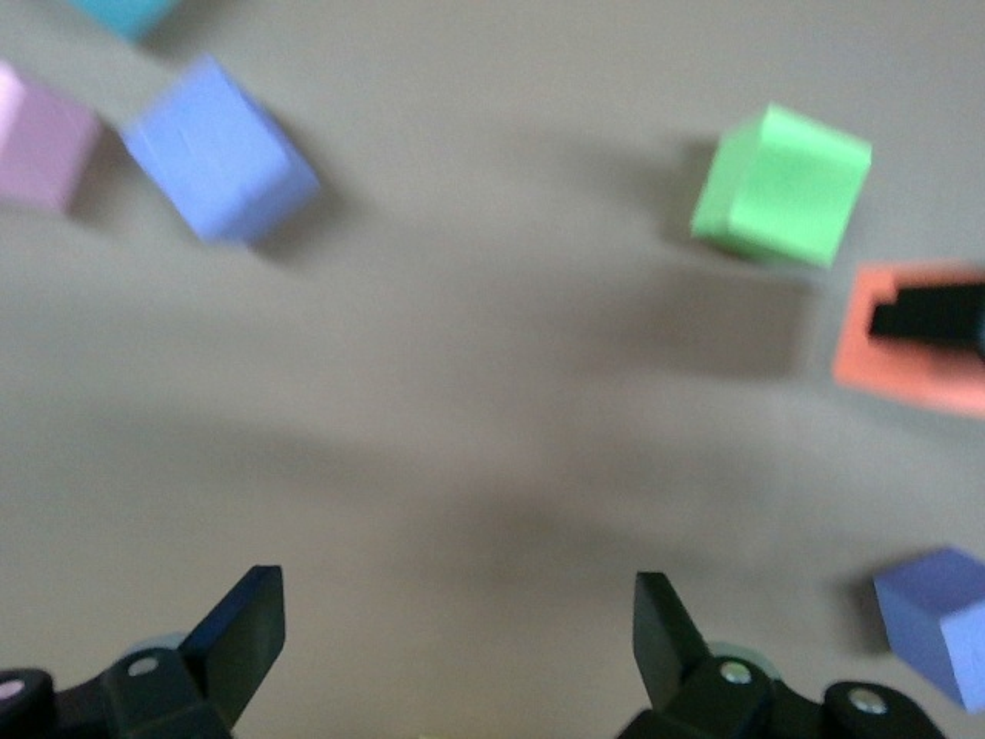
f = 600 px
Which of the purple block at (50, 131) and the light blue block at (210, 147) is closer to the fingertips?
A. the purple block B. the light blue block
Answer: B
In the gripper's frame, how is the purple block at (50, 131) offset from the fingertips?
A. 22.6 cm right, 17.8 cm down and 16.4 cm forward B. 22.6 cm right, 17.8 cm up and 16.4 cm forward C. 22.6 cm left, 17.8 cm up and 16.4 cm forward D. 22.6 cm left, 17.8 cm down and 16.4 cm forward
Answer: C
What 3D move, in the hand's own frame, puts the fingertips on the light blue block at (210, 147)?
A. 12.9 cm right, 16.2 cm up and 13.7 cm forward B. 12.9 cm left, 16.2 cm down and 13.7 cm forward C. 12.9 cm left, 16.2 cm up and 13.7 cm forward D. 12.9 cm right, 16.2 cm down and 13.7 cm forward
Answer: C
